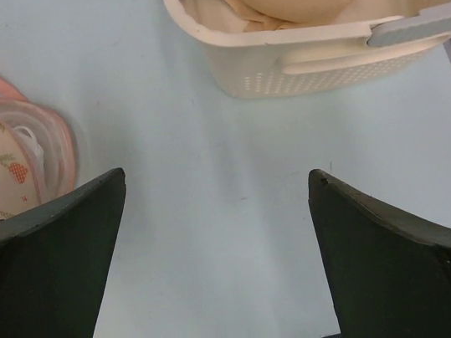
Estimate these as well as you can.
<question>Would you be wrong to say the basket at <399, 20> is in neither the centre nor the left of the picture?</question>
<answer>No</answer>
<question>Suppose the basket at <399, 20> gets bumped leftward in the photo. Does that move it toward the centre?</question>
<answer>Yes</answer>
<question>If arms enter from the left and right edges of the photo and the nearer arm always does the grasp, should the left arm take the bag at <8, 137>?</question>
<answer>Yes</answer>
